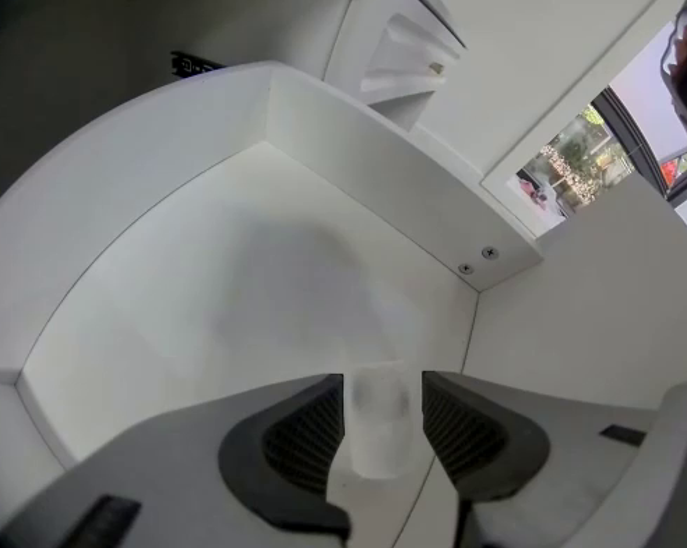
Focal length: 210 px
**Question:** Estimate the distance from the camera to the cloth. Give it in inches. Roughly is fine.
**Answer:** Not visible

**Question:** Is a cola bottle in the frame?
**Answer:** No

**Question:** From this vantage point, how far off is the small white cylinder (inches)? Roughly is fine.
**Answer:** 5 in

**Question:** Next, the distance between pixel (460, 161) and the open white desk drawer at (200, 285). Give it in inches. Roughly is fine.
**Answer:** 37 in

